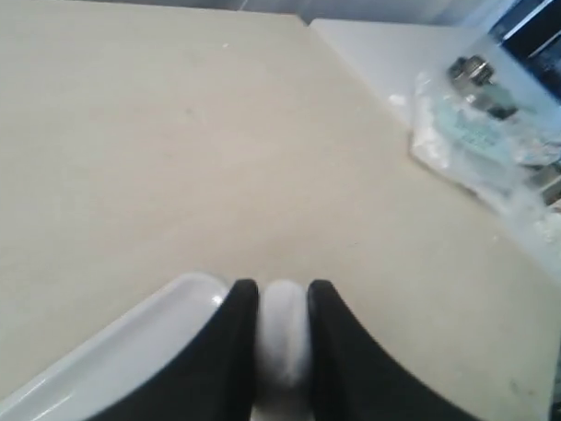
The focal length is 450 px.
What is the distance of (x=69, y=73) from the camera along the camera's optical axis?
0.435 m

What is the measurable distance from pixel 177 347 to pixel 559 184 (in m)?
0.879

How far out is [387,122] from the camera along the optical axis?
0.791 meters

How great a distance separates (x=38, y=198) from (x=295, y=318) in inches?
11.78

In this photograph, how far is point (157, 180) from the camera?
1.368 ft

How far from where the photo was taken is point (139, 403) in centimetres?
6.6

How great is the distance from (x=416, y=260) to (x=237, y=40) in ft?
1.331

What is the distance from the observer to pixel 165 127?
1.526ft

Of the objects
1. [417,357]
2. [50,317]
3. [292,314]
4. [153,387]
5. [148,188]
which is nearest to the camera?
[153,387]

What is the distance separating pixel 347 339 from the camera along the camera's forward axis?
0.088 meters

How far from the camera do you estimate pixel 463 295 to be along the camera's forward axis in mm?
590

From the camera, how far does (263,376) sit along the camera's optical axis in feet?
0.339

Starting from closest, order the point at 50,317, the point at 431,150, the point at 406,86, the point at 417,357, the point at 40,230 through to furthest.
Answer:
the point at 50,317, the point at 40,230, the point at 417,357, the point at 431,150, the point at 406,86

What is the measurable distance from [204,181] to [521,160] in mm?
806

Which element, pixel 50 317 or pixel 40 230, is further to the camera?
pixel 40 230

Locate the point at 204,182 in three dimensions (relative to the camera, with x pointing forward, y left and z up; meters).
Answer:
(0.448, 0.076, 0.027)

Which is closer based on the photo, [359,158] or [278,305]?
[278,305]

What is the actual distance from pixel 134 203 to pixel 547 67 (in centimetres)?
552.5

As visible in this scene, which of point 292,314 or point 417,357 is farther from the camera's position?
point 417,357

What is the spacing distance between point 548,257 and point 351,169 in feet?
1.470

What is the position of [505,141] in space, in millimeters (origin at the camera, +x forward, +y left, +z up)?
(892, -441, 136)

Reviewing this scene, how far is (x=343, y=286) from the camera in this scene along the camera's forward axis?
1.545 ft

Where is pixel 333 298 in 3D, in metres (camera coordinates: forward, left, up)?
(0.103, -0.012, -0.020)
